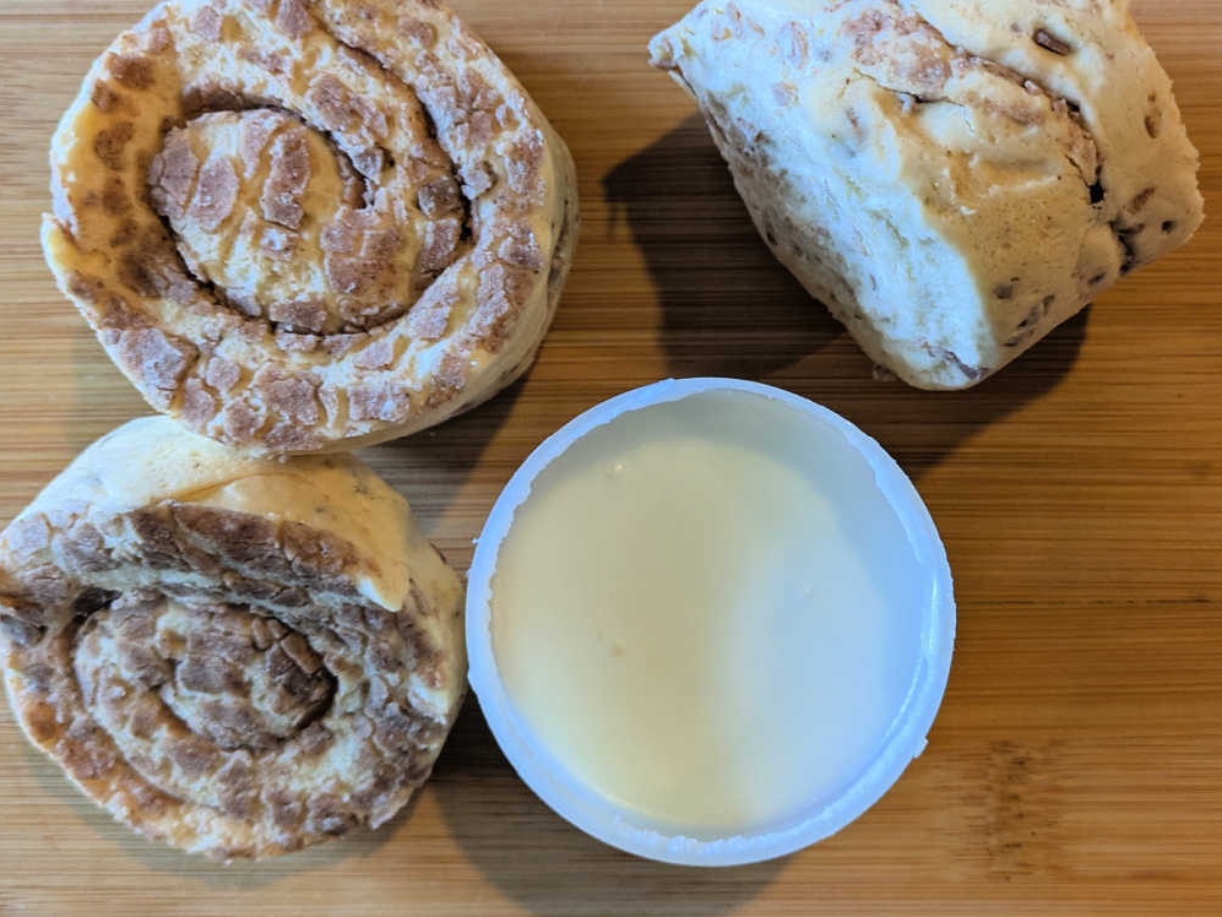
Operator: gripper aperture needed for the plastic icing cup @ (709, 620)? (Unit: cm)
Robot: 6cm
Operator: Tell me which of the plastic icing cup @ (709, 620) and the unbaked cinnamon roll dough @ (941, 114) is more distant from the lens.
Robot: the plastic icing cup
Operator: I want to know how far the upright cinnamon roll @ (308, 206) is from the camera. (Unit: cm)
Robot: 17cm
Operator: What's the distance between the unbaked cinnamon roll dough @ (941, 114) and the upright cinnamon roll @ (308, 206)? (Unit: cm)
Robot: 7cm
